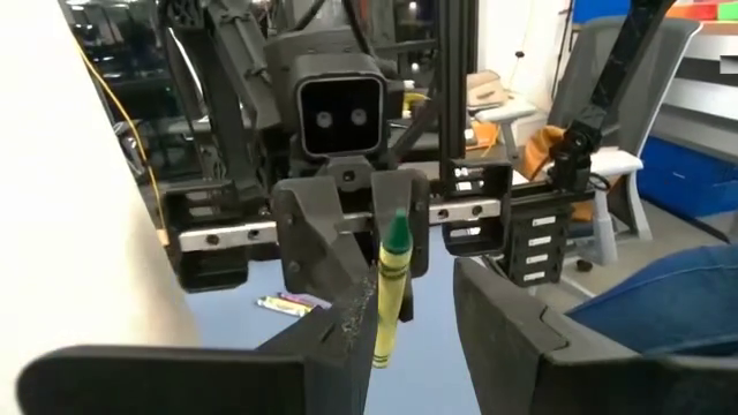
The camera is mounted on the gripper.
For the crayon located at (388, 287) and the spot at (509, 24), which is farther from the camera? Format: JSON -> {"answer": "spot at (509, 24)"}
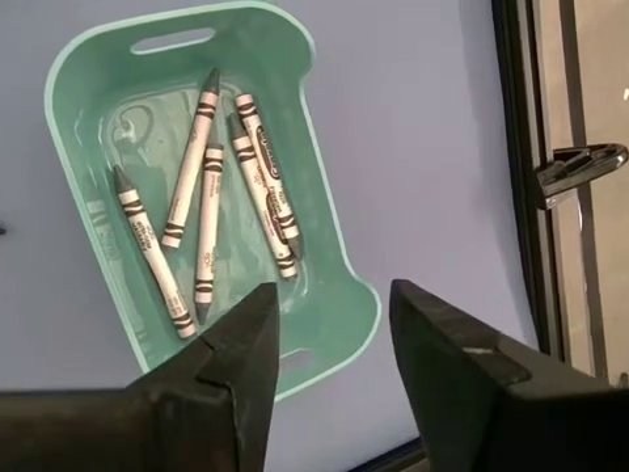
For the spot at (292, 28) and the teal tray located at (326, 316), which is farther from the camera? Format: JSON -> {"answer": "teal tray located at (326, 316)"}
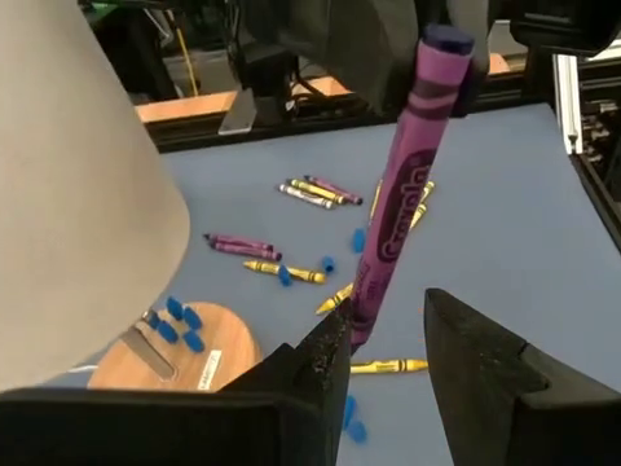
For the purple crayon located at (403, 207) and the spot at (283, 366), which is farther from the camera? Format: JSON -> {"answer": "purple crayon located at (403, 207)"}
